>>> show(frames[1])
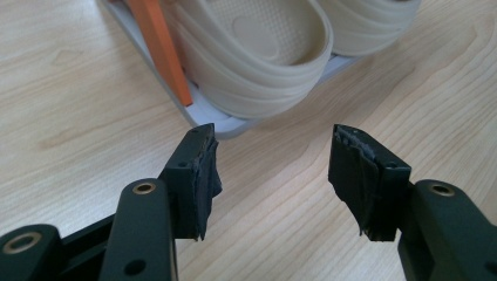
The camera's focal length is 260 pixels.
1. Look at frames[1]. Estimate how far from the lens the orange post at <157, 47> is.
Approx. 152 millimetres.
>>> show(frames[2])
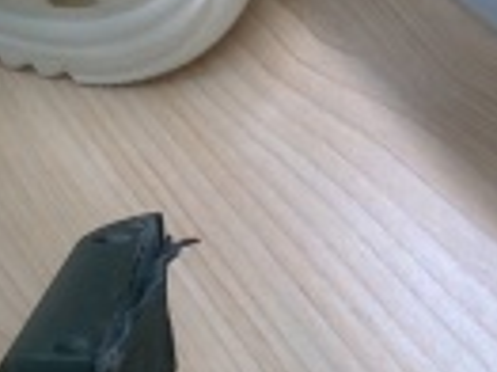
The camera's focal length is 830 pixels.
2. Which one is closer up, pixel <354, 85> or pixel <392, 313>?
Pixel <392, 313>.
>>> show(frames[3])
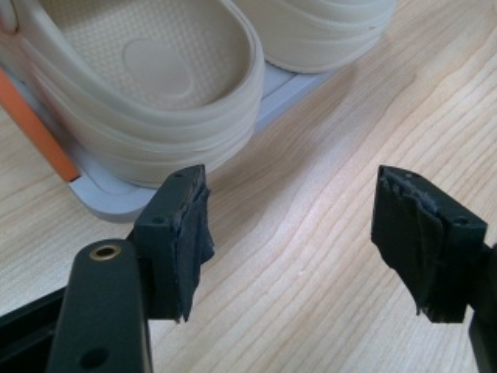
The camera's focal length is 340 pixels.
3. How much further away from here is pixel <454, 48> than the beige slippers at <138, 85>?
Approx. 108 millimetres.
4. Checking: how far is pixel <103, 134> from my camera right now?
Approx. 130 millimetres.
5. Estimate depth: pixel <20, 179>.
Approx. 165 millimetres.
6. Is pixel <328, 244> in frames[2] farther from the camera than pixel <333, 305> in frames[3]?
Yes.
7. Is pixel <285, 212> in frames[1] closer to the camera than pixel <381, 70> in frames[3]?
Yes.
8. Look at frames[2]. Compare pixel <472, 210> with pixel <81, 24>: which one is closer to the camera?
Pixel <472, 210>.
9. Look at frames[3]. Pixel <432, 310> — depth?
Approx. 77 millimetres.
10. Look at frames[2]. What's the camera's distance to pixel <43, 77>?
Approx. 277 millimetres.
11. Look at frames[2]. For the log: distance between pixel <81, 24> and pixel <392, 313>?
Approx. 127 millimetres.
